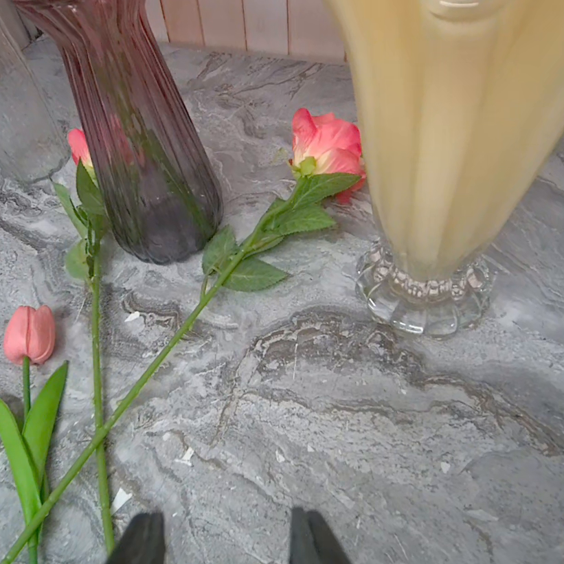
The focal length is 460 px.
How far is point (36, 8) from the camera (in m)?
0.262
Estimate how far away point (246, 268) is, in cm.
37.7
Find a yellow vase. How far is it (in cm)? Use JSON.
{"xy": [479, 69], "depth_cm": 16.3}
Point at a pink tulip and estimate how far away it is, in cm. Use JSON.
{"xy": [30, 333], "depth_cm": 35.4}
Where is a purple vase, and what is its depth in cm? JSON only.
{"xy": [149, 159], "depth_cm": 33.6}
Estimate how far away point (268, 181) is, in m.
0.449
